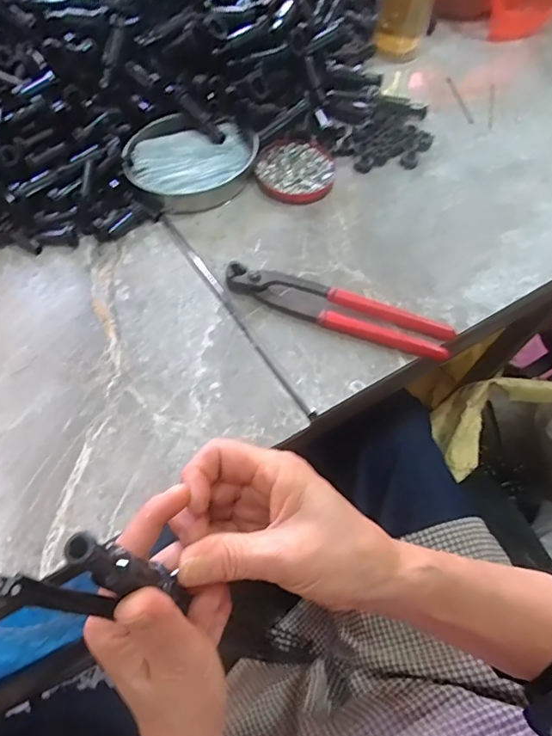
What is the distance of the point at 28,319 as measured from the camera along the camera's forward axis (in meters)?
0.416

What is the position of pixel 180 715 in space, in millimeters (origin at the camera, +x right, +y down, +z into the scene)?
(-46, 168, 222)

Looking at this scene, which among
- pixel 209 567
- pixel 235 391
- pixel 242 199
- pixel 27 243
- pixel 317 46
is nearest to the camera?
pixel 209 567

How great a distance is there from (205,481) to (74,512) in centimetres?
13.9

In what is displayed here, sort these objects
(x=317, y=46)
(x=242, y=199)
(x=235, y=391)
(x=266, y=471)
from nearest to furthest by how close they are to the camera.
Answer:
1. (x=266, y=471)
2. (x=235, y=391)
3. (x=242, y=199)
4. (x=317, y=46)

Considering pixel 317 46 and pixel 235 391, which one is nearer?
pixel 235 391

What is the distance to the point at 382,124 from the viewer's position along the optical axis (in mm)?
573

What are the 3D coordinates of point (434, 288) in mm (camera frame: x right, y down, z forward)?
(146, -72, 481)

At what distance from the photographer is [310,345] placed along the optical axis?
0.429m

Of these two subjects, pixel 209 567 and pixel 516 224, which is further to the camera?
pixel 516 224

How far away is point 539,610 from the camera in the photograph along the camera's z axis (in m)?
0.283

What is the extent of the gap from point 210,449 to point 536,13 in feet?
2.398

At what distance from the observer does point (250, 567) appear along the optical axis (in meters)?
0.238

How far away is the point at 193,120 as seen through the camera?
1.721 feet

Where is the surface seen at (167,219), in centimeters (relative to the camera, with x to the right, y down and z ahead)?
(-10.8, -14.3, 49.3)

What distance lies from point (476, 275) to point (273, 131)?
254mm

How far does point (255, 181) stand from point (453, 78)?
0.299 metres

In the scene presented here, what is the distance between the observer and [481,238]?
51.8 centimetres

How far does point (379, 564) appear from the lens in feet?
0.811

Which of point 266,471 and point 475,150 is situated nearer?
point 266,471

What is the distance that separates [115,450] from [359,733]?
324 mm

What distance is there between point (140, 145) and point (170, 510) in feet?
1.340

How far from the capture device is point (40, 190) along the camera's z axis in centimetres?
46.3
